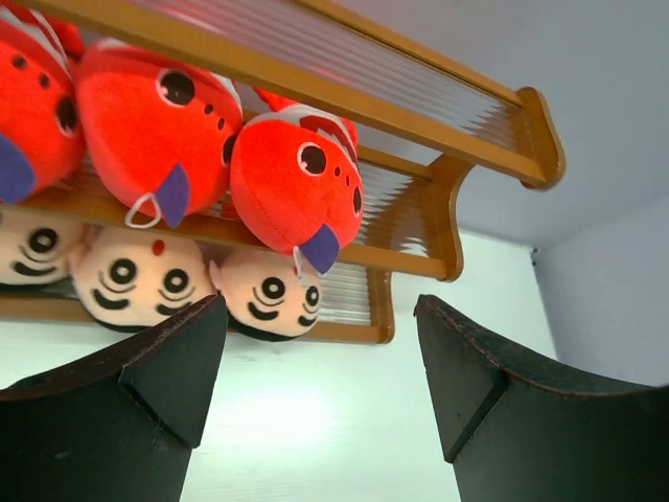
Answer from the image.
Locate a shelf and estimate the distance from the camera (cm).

<450, 224>, 46 cm

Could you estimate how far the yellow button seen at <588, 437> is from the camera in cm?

Not in this picture

